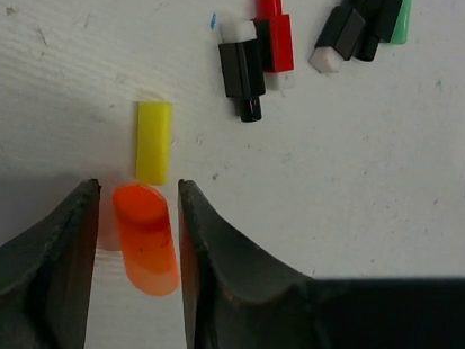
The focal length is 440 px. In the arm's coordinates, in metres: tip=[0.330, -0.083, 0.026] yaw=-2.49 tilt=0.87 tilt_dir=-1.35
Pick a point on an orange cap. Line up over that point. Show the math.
Orange cap: pixel (141, 205)
Going straight down, the gripper lands at: (135, 185)
Gap right in the image ~ 0.002 m
Gap up in the image ~ -0.006 m
Image right, in the arm's axes = (cos(yaw), sin(yaw)) = (cos(-2.49), sin(-2.49)) = (-0.795, -0.606)
Image up, in the arm's axes = (-sin(yaw), cos(yaw)) = (0.606, -0.795)
Move = gap right * image right + gap up * image up = 0.002 * (-0.795, -0.606) + (-0.006) * (0.606, -0.795) = (-0.005, 0.004) m
Target = tip + move = (0.330, -0.083) + (-0.005, 0.004) = (0.325, -0.079) m
Distance to move = sqrt((-0.005)**2 + 0.004**2) = 0.006 m
Lined up before moving (within 0.02 m)? 0.006 < 0.02, so yes
